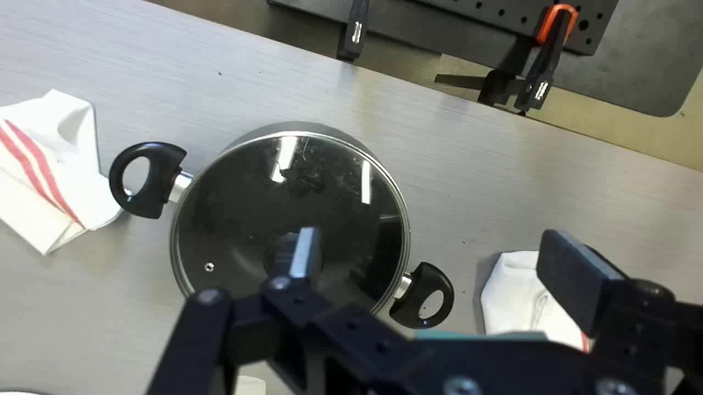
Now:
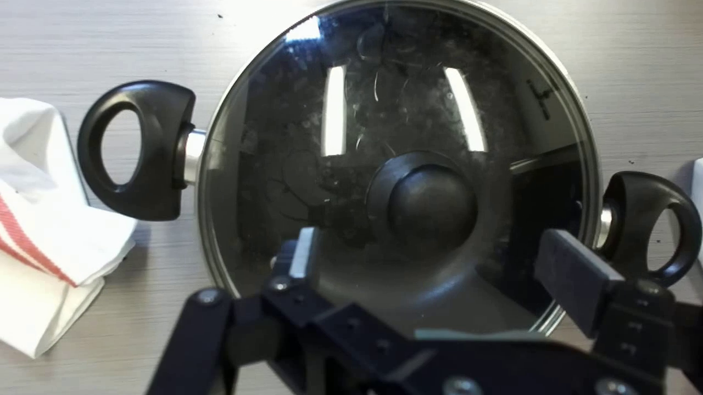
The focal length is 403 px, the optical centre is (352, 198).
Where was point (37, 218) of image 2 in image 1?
[67, 181]
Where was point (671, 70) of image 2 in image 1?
[509, 193]
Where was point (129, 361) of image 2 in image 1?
[105, 271]
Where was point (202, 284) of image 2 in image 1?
[166, 239]
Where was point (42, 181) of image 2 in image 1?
[73, 153]
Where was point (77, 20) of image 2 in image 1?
[117, 47]
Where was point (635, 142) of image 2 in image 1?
[471, 230]
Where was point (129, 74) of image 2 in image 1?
[146, 94]
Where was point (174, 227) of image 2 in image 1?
hidden
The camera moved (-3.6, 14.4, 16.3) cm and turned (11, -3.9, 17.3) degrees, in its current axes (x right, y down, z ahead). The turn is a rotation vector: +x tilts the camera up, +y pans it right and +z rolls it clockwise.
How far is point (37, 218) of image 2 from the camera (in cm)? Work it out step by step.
Same point in image 1: (67, 181)
Lens distortion: small
Corrected for the turn = (67, 181) rotated by (-11, 3.9, -17.3) degrees = (117, 338)
Parallax in y = 338 - 218 = 120 px
Pixels from centre = 338 - 198 = 140 px
Depth = (focal length * move down - pixels from centre * move ahead) / parallax = (403 * 14.4 - 140 * 16.3) / 120 = (5803.2 - 2282) / 120 = 3521.2 / 120 = 29.3 cm
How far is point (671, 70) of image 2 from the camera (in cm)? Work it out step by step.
Same point in image 1: (509, 193)
Lens distortion: small
Corrected for the turn = (509, 193) rotated by (-11, 3.9, -17.3) degrees = (545, 218)
Parallax in y = 218 - 70 = 148 px
Pixels from centre = 218 - 198 = 20 px
Depth = (focal length * move down - pixels from centre * move ahead) / parallax = (403 * 14.4 - 20 * 16.3) / 148 = (5803.2 - 326) / 148 = 5477.2 / 148 = 37.0 cm
